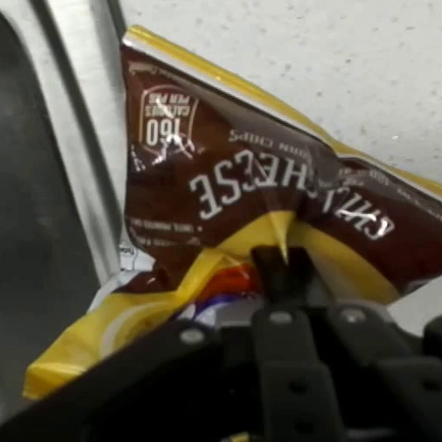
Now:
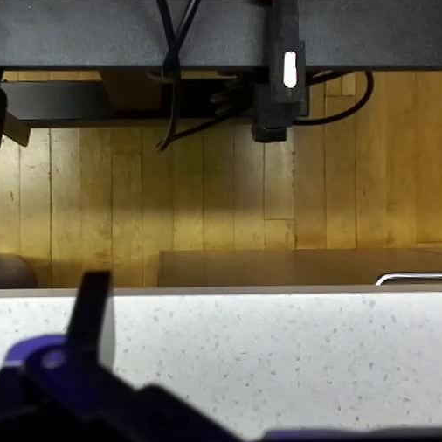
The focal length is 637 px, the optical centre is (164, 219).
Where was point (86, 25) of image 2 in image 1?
out of view
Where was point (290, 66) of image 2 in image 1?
out of view
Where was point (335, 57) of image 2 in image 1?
out of view
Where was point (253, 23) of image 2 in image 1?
out of view
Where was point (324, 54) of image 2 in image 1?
out of view
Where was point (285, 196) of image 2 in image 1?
out of view
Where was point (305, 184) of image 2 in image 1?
out of view
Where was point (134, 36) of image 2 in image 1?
out of view
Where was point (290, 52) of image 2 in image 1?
out of view
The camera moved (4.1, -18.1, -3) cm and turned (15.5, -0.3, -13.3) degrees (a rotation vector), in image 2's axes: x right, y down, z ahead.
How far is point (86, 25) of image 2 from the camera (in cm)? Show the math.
Match in image 1: out of view, so can't triangulate
Estimated depth: about 37.6 cm
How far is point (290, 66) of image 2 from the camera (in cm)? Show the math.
Match in image 1: out of view, so can't triangulate
Estimated depth: about 33.7 cm
